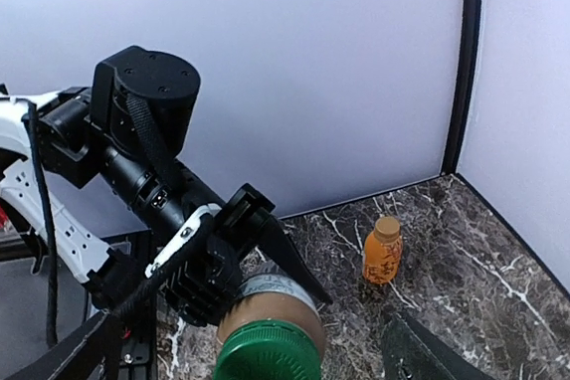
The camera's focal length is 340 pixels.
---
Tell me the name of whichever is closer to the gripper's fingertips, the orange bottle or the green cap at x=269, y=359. The green cap
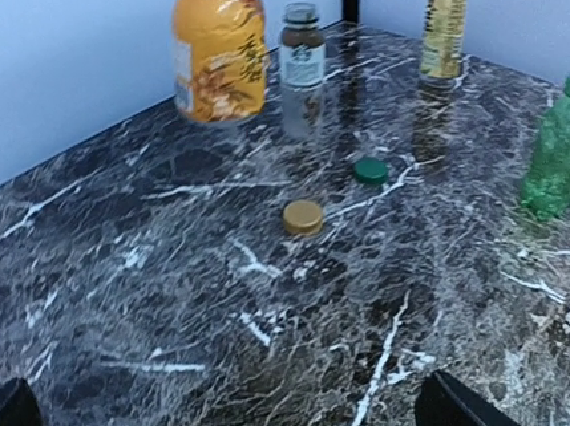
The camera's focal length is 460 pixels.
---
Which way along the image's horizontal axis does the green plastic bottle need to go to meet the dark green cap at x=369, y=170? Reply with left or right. Left
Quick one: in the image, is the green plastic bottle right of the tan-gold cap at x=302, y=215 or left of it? Right
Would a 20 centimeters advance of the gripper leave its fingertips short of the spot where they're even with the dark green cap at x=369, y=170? Yes
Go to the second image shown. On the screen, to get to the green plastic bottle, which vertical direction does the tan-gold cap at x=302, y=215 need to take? Up
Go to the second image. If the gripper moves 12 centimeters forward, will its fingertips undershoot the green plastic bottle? Yes
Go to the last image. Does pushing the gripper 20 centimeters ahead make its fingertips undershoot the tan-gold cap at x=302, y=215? Yes
